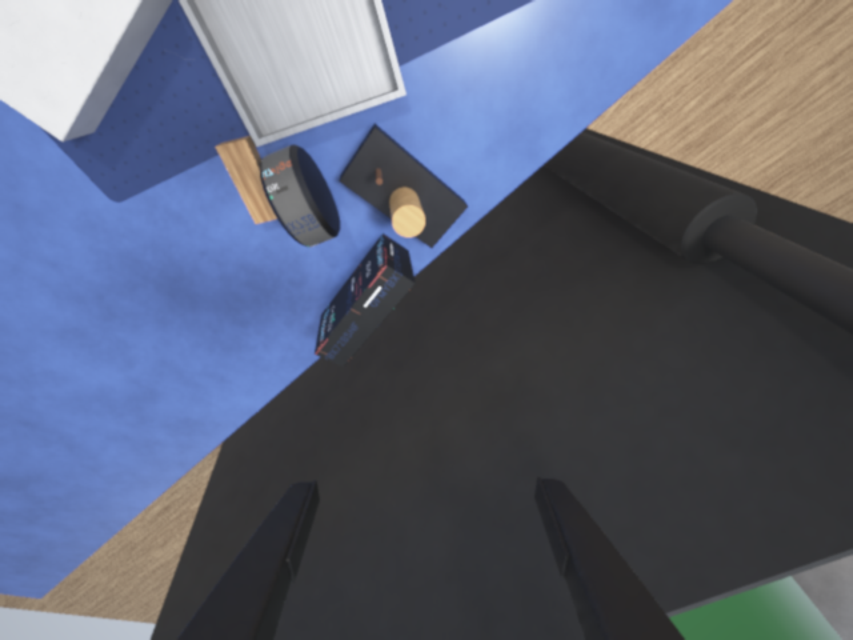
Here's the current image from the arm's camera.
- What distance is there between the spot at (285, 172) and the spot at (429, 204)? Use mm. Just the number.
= 142
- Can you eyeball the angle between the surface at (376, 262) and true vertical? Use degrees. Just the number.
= 0
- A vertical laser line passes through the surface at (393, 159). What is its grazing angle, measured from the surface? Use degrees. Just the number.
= 90
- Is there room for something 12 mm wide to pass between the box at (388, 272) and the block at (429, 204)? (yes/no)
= Yes
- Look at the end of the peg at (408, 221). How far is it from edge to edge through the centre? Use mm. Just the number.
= 30
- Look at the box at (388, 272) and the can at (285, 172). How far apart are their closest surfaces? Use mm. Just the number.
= 46
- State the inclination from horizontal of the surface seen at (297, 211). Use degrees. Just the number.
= 3
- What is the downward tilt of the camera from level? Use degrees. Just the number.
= 53
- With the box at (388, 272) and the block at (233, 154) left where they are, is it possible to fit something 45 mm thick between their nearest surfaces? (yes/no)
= Yes
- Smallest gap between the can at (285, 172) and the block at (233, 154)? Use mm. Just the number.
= 13
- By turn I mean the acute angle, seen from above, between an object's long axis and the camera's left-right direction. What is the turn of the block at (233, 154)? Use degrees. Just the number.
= 79
